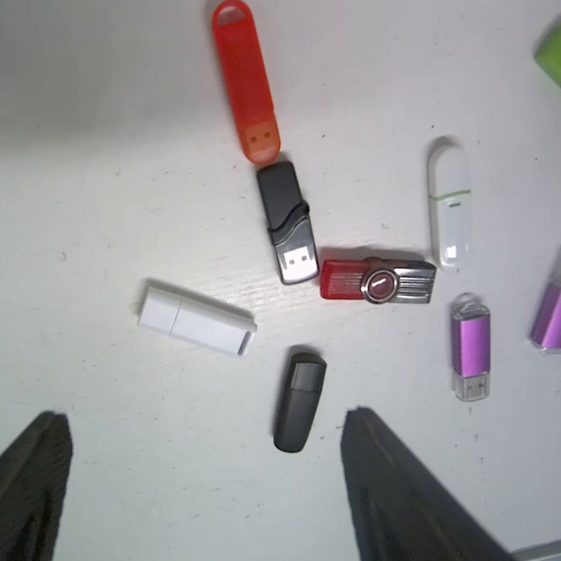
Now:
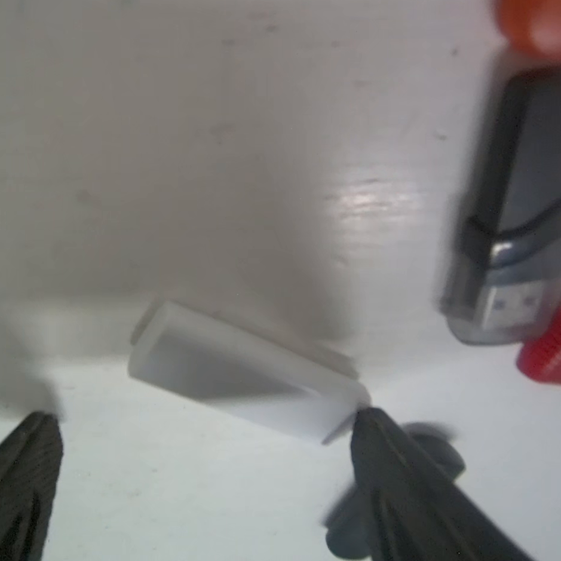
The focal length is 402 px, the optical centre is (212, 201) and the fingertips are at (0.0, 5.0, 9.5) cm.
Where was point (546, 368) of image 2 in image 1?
[329, 292]
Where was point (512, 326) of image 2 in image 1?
[308, 274]
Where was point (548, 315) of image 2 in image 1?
[320, 265]
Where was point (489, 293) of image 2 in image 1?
[283, 257]
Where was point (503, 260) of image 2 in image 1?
[280, 240]
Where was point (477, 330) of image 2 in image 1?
[287, 277]
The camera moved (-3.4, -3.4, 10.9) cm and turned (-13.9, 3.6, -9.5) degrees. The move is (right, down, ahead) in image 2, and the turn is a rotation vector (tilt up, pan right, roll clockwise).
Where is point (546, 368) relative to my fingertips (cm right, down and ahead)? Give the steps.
Same point in image 1: (329, 292)
Lens distortion: small
Corrected for the turn = (329, 292) rotated by (13.9, -3.6, 9.5) degrees = (291, 208)
Shift in x = 291 - 546 = -255 px
Pixels from centre = 291 - 212 = 79 px
Depth = (focal length * move right - pixels from centre * move ahead) / shift = (402 * (-3.4) - 79 * 10.9) / (-255) = (-1366.8 - 861.1) / (-255) = -2227.9 / (-255) = 8.7 cm
Right of the camera: about 7.3 cm
Down from the camera: about 3.4 cm
Offset = (right, down, depth) - fingertips = (7.3, 3.4, 8.7) - (0.0, 5.0, 9.5) = (7.3, -1.6, -0.8) cm
Would the fingertips close on that exact spot? no
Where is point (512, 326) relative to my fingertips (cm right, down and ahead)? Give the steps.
Same point in image 1: (308, 274)
Lens distortion: small
Corrected for the turn = (308, 274) rotated by (13.9, -3.6, 9.5) degrees = (275, 188)
Shift in x = 275 - 512 = -237 px
Pixels from centre = 275 - 212 = 63 px
Depth = (focal length * move right - pixels from centre * move ahead) / shift = (402 * (-3.4) - 63 * 10.9) / (-237) = (-1366.8 - 686.7) / (-237) = -2053.5 / (-237) = 8.7 cm
Right of the camera: about 6.5 cm
Down from the camera: about 2.5 cm
Offset = (right, down, depth) - fingertips = (6.5, 2.5, 8.7) - (0.0, 5.0, 9.5) = (6.5, -2.5, -0.8) cm
Would the fingertips close on that exact spot? no
